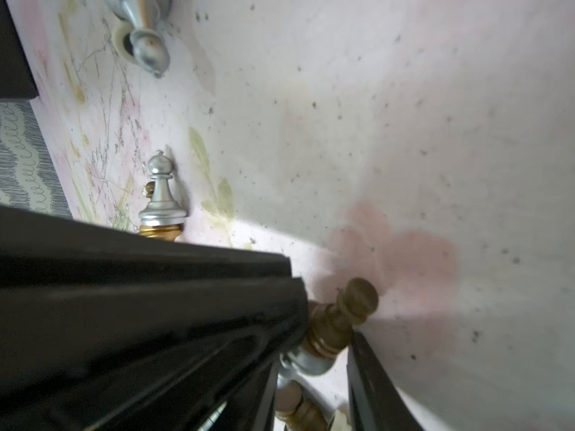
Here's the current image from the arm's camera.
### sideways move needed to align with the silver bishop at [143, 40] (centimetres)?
6.8 centimetres left

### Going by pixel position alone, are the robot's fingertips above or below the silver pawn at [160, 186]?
below

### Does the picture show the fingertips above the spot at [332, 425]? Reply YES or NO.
YES

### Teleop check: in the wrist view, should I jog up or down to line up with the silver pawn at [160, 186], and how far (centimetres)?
3.4 centimetres up

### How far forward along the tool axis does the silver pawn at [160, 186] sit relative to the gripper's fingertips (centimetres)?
7.4 centimetres

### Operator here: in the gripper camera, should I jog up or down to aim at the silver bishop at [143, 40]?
up

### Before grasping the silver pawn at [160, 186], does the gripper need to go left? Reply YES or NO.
YES

